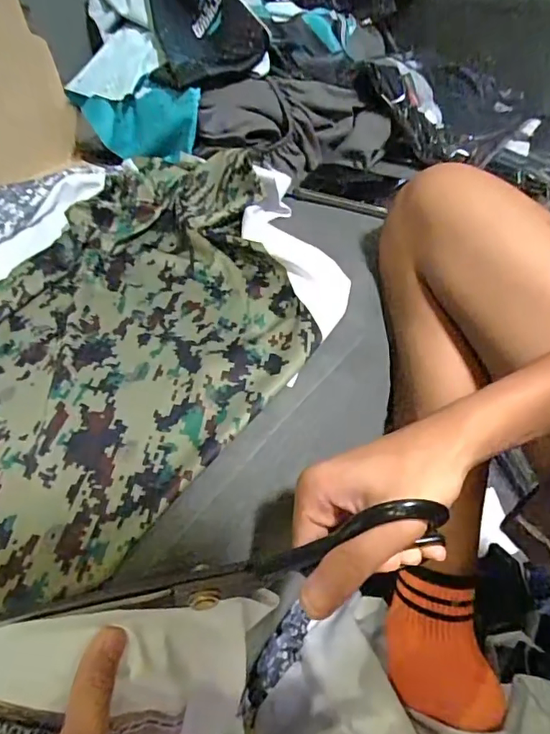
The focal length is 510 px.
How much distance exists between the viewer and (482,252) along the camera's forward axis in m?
0.399

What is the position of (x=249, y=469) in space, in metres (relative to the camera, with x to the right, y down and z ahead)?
(-0.017, 0.067, 0.335)

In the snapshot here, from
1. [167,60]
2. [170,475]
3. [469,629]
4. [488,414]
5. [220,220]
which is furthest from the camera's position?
[167,60]

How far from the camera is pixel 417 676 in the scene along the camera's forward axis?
0.444 meters

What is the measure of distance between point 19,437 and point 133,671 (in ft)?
0.529

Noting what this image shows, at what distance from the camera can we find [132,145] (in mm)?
613

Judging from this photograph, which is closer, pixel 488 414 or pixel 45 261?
pixel 488 414

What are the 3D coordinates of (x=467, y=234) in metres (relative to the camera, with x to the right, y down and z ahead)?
(0.152, -0.105, 0.403)

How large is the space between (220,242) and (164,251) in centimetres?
6.2

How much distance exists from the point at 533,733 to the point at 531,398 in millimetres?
335

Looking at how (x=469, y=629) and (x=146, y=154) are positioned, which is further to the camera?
(x=146, y=154)

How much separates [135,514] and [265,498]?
0.086 meters

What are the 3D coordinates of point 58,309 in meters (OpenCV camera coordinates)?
(-0.184, -0.049, 0.434)

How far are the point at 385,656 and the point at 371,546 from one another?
278 millimetres

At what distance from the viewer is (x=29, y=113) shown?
1.928 feet

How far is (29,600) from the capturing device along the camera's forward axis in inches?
10.29

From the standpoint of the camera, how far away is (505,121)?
650 mm

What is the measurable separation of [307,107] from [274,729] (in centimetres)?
62.0

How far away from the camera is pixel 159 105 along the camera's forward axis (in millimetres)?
588

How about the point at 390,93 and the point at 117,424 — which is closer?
the point at 117,424

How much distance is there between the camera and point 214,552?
309 millimetres

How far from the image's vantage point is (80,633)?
0.258m

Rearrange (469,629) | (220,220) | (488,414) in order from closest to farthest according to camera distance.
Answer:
(488,414)
(469,629)
(220,220)
